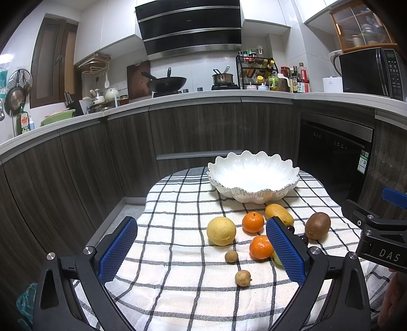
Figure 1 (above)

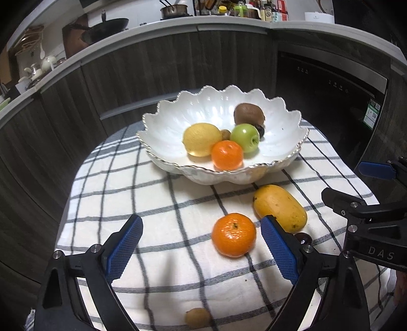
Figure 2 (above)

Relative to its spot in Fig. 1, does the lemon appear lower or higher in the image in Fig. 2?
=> higher
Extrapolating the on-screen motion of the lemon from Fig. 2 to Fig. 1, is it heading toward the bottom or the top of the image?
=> the bottom
